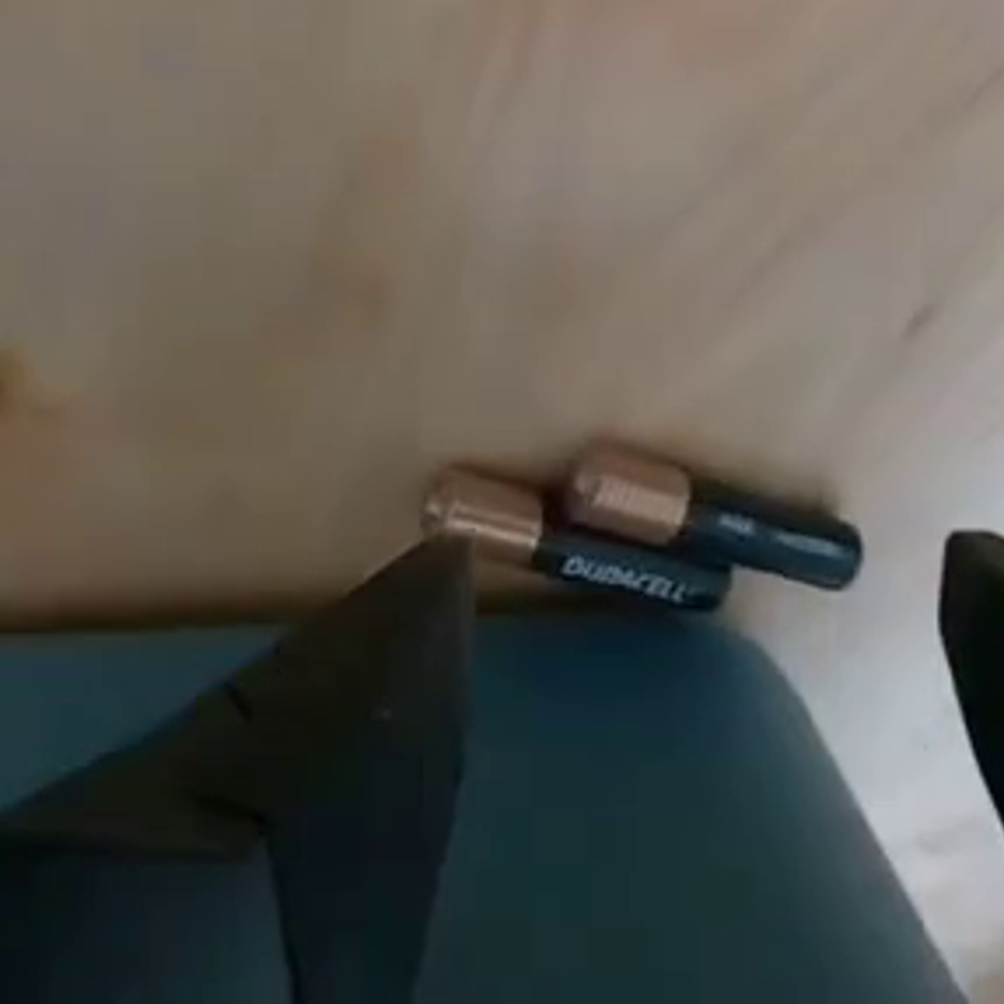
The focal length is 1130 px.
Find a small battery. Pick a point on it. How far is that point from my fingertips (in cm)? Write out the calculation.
Where the fingertips would meet: pixel (706, 575), depth: about 10.9 cm
Small battery: pixel (529, 547), depth: about 14.7 cm
Ahead = object depth - fingertip depth = 14.7 - 10.9 = 3.8 cm
Right of the fingertips: about -1.9 cm
Down from the fingertips: about 0.3 cm
Total distance = sqrt(ahead^2 + right^2 + down^2) = sqrt(3.8^2 + (-1.9)^2 + 0.3^2) = 4.3 cm
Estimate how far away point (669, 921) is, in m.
0.12
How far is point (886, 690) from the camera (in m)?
0.20
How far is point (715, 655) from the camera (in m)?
0.16
